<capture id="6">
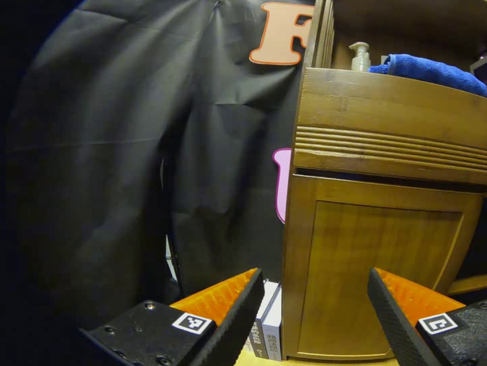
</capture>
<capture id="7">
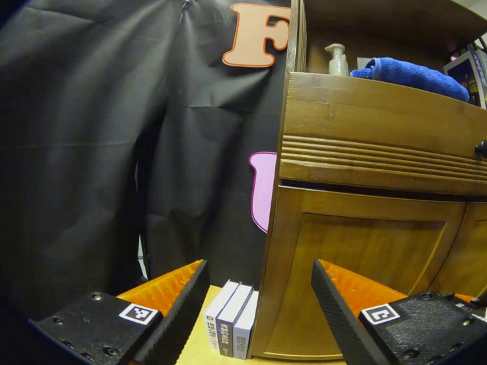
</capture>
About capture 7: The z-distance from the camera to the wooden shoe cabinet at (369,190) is 8.3in.
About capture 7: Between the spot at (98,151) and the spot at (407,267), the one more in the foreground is the spot at (407,267).
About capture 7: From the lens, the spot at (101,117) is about 15.7in away.
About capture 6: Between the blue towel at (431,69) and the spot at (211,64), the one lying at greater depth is the spot at (211,64).
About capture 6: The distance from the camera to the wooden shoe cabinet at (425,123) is 6.7in.
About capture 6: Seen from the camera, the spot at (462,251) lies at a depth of 6.7in.
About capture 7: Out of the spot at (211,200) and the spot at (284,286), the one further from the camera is the spot at (211,200).
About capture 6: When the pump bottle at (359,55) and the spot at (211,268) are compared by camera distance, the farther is the spot at (211,268).
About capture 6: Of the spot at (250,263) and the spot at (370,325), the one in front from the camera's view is the spot at (370,325).
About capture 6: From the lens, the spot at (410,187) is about 7.7in away.
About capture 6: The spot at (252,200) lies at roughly 26.1in from the camera.
